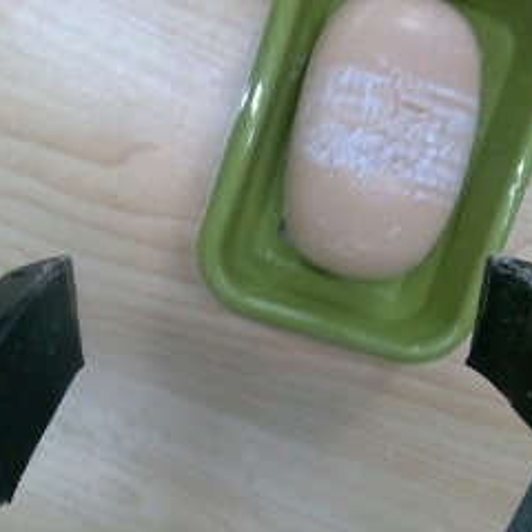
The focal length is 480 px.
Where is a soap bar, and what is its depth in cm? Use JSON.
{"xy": [384, 142], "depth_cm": 14.3}
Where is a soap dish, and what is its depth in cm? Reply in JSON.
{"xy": [269, 284], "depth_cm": 16.1}
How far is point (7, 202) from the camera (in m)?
0.178
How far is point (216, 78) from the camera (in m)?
0.174
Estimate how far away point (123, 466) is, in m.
0.193
